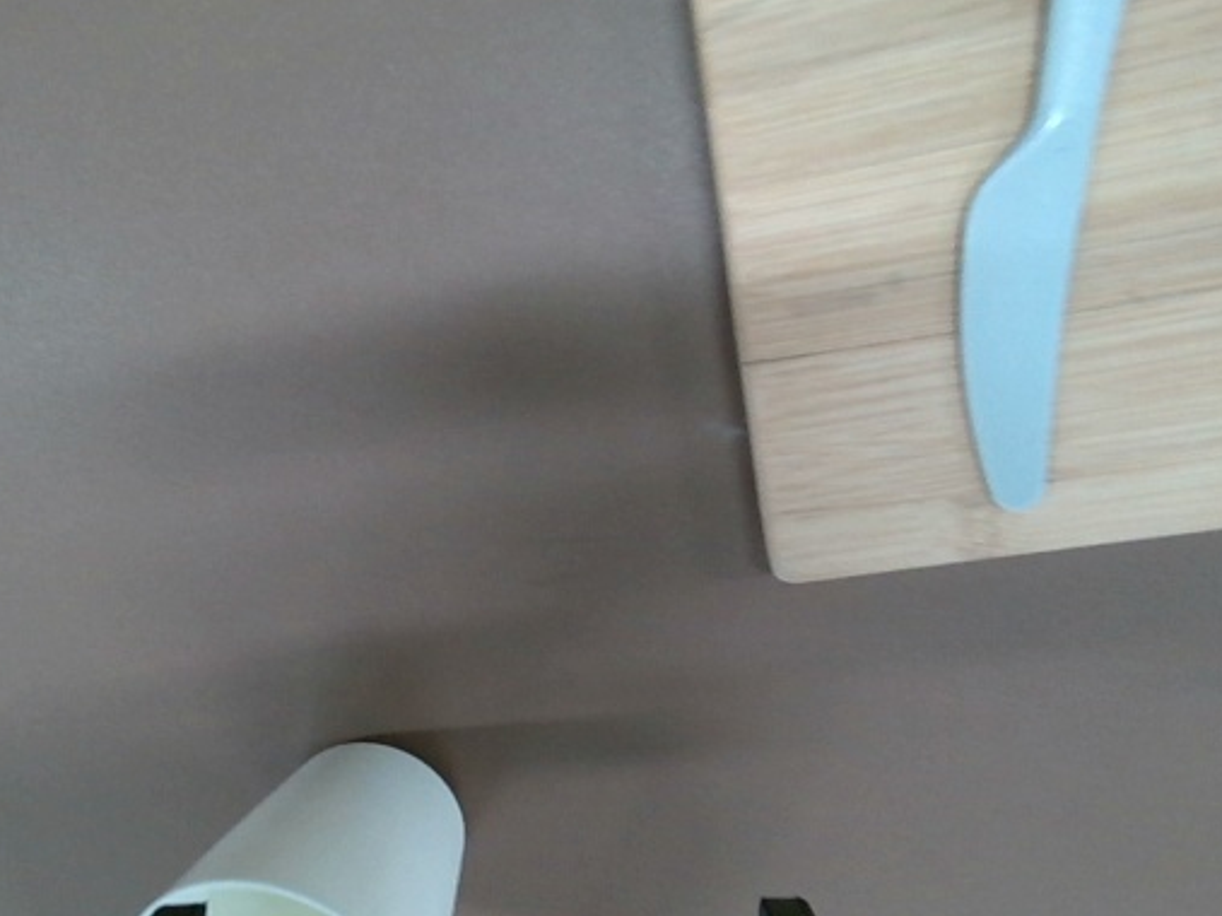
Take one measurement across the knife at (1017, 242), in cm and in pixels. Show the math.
Physical size ≈ 2.4 cm
Edge pixels: (963, 234), (1073, 252)
Size in the image = sqrt((1073 - 963)^2 + (252 - 234)^2) = 111 px
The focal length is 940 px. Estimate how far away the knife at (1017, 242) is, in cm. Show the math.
Depth = focal length * physical size / size in the image = 940 * 2.4 / 111 = 20.3 cm
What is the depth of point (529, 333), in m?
0.235
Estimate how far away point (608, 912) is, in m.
0.292
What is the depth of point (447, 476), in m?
0.251
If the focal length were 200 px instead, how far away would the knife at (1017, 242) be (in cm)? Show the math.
Depth = focal length * physical size / size in the image = 200 * 2.4 / 111 = 4.3 cm
